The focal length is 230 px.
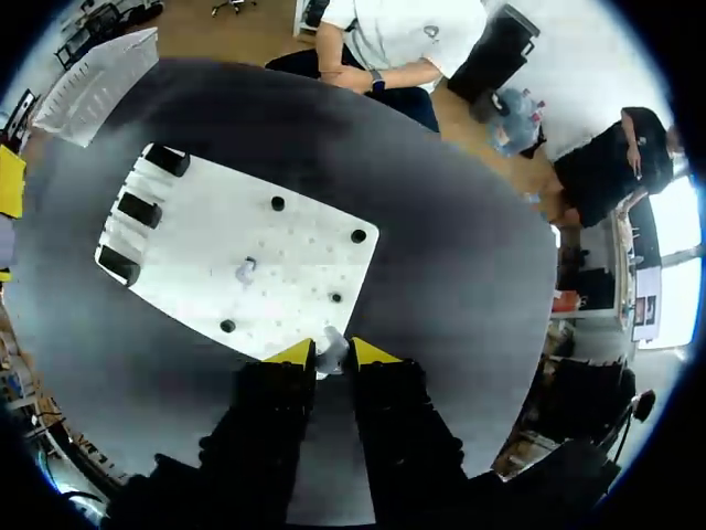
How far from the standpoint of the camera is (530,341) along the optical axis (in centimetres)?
26.8

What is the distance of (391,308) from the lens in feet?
0.742

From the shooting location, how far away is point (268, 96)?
9.32 inches

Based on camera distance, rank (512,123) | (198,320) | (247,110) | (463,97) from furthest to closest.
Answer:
(463,97) → (512,123) → (247,110) → (198,320)

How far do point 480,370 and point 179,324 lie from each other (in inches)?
13.98

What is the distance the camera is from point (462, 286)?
9.78 inches

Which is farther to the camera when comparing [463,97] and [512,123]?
[463,97]

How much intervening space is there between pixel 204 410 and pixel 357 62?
37.82 inches

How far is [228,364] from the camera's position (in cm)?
18.7

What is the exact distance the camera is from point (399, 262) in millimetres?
235

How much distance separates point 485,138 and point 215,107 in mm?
1849

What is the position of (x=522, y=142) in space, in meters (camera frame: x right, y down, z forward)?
(1.296, -0.815, 1.132)

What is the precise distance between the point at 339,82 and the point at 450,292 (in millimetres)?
539

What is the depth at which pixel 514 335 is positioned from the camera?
10.24 inches

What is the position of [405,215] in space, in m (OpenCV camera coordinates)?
(0.071, -0.045, 0.244)

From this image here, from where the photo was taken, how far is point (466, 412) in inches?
8.97

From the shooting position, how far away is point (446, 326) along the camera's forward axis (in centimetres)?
23.7

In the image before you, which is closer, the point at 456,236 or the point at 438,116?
the point at 456,236

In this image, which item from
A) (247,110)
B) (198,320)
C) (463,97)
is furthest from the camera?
(463,97)

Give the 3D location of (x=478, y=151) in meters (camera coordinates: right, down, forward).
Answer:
(0.964, -0.738, 1.305)

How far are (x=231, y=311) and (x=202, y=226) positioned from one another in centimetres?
8.5

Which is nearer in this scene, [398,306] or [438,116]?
[398,306]

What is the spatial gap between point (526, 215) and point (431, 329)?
272mm
